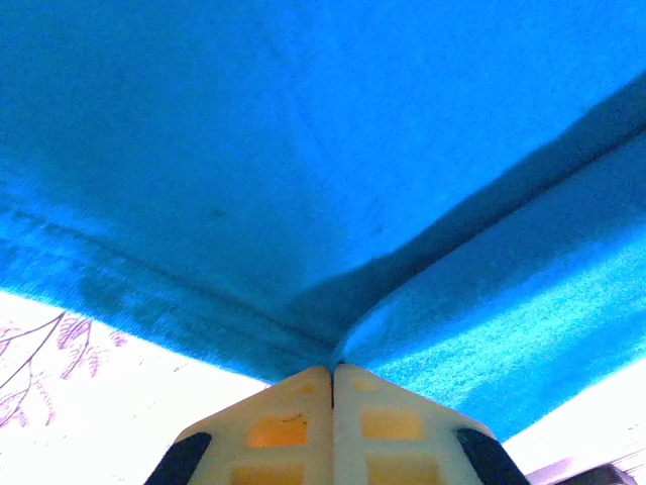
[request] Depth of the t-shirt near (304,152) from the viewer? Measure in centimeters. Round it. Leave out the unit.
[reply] 7
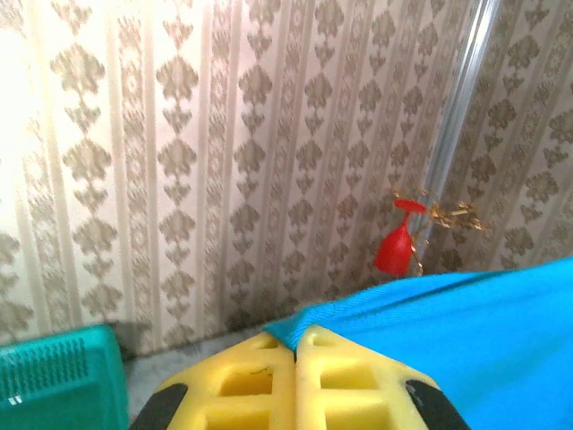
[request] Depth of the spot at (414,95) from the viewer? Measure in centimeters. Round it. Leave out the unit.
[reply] 84
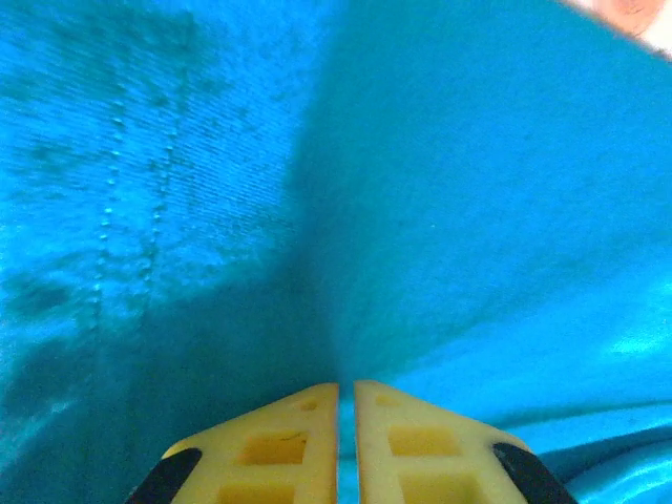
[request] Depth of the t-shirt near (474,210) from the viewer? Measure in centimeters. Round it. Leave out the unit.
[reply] 10
